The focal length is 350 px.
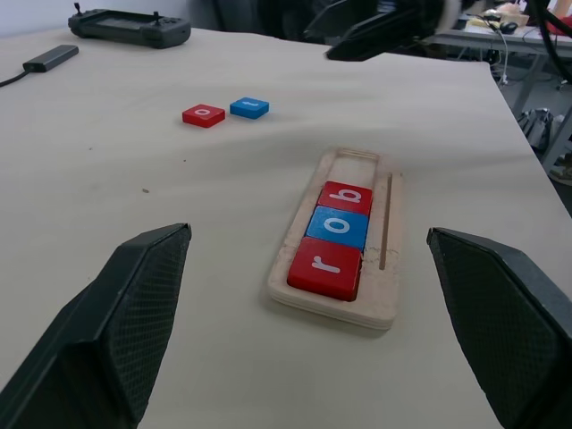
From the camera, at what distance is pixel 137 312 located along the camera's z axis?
0.217 feet

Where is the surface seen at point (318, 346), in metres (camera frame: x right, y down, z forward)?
(0.013, 0.052, 0.140)

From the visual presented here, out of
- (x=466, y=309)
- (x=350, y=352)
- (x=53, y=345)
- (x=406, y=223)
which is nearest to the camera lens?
(x=53, y=345)

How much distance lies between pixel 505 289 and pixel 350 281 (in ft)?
0.29

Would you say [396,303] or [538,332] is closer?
[538,332]

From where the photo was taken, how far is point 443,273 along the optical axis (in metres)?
0.10

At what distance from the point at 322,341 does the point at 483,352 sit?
0.08 meters

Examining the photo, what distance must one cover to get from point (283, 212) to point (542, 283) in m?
0.16

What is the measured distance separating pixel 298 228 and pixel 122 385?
0.14m

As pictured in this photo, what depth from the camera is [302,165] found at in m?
0.26

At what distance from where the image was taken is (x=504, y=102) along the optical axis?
0.42 metres

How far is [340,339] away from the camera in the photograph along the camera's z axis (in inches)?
5.66

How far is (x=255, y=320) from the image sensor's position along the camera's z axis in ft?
0.49

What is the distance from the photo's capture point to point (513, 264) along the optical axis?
7.0cm

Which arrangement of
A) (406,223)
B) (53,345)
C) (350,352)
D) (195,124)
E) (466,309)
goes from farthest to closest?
(195,124)
(406,223)
(350,352)
(466,309)
(53,345)

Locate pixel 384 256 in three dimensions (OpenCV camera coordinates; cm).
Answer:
(4.9, 2.0, 17.5)

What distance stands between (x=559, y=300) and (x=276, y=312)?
10.9 centimetres

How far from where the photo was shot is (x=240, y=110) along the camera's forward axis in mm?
339

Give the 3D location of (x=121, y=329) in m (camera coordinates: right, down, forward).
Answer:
(-0.029, 0.020, 0.061)

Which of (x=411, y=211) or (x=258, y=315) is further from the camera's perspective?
(x=411, y=211)

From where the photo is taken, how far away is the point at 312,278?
0.15 meters

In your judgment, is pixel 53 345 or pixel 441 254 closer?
pixel 53 345

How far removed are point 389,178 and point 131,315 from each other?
21.2cm
